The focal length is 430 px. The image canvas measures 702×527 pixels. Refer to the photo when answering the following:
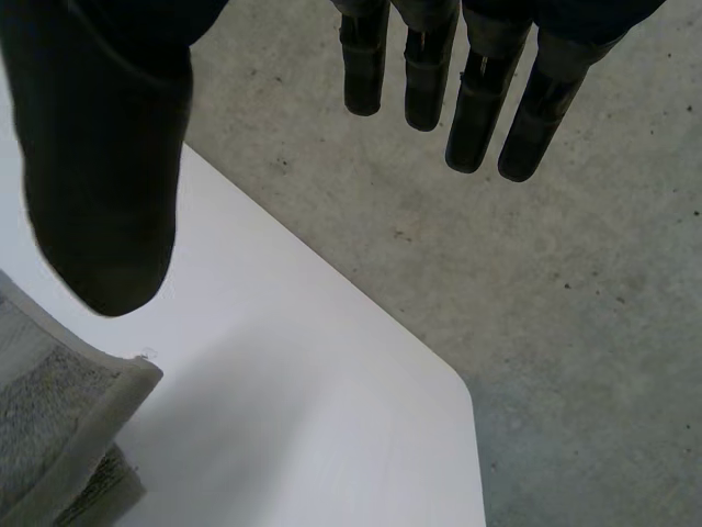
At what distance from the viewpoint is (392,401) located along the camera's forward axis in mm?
489

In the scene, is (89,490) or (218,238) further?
(218,238)

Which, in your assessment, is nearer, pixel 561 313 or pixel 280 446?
pixel 280 446

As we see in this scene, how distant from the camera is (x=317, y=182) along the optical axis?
25.55 inches

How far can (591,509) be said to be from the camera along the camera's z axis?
712mm

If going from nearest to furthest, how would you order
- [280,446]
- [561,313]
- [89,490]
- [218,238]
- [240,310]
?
[89,490]
[280,446]
[240,310]
[218,238]
[561,313]

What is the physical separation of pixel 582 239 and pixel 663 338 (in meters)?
0.188

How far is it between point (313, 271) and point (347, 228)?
0.089m

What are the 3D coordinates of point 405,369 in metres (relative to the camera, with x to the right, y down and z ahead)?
(0.077, 0.145, 0.572)

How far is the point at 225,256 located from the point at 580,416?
1.926 feet

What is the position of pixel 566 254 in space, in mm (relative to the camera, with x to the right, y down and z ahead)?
(308, -8, 603)

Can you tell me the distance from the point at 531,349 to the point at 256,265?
429 millimetres

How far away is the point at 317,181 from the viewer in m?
0.649

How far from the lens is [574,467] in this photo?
695 mm

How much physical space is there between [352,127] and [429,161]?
0.119m

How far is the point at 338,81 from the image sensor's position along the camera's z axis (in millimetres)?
603

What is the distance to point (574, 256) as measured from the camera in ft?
1.975

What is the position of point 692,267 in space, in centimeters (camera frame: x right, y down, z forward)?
(46.3, 1.0, 57.4)

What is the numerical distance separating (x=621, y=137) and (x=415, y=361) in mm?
398

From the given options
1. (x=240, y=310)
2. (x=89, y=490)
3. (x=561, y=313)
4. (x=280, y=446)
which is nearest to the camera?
(x=89, y=490)

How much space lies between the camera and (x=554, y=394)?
66.6 cm

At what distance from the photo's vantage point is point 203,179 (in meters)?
0.617
